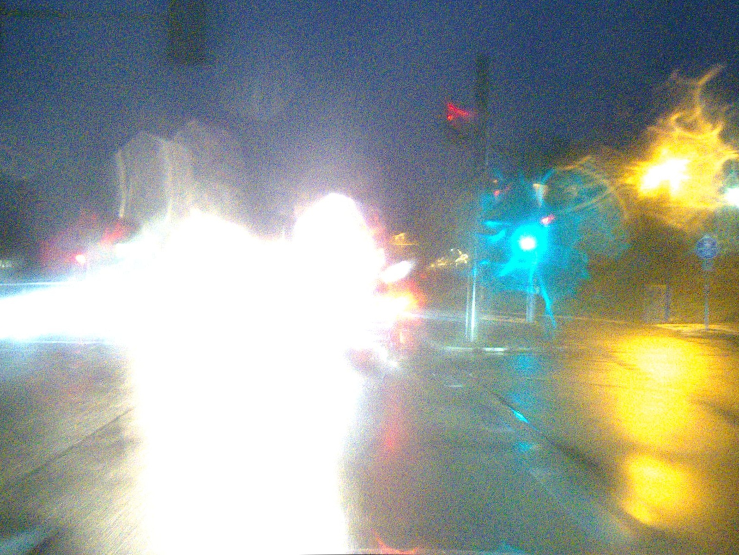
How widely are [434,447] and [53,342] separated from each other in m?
11.3

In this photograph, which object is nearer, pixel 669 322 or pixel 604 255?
pixel 669 322

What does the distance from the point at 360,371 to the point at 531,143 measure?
14813 mm

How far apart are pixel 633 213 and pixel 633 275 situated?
9817 millimetres

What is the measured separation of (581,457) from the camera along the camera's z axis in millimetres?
6512

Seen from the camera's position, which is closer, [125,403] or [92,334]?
[125,403]

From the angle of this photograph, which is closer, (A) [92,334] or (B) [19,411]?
(B) [19,411]

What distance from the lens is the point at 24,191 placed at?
111 ft

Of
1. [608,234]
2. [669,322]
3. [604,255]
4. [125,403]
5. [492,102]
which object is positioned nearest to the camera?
[125,403]

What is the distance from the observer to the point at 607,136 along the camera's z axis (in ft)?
138

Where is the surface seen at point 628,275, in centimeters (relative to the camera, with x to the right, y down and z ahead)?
(1164, -9, 3372)

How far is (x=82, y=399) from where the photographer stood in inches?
355

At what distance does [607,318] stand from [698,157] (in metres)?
8.16

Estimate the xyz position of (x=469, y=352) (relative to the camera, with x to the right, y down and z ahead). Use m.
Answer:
(2.08, 1.48, 15.43)

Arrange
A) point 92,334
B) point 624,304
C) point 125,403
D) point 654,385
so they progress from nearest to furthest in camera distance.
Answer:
point 125,403 < point 654,385 < point 92,334 < point 624,304

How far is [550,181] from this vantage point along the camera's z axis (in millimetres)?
24862

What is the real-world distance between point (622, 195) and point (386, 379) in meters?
35.8

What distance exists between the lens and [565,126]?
24.3m

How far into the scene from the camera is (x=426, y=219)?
65618mm

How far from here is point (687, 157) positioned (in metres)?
21.0

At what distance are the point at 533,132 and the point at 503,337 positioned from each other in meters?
9.38

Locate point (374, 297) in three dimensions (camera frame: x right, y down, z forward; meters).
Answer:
(0.09, 0.31, 12.33)

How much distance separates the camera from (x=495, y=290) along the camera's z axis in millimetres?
47986
